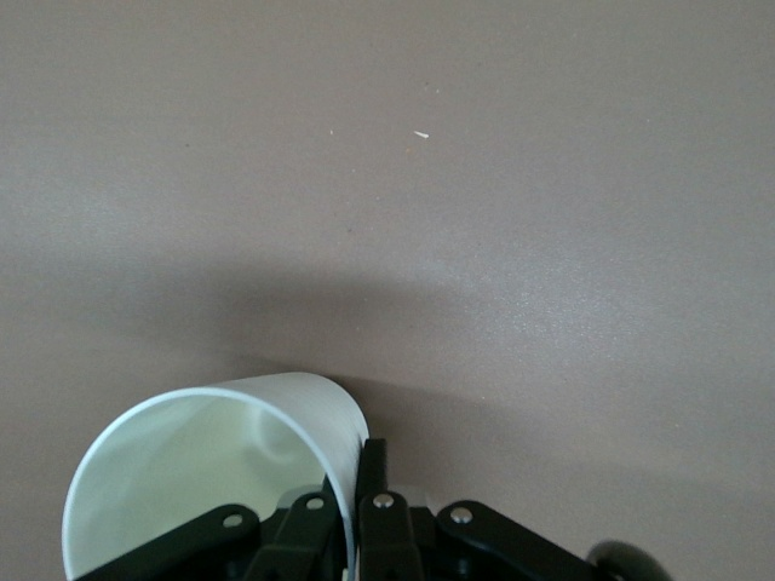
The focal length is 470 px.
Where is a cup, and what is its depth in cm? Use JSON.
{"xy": [191, 450], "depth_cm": 17.4}
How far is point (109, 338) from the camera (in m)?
0.21
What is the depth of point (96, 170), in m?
0.21
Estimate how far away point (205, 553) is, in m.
0.10
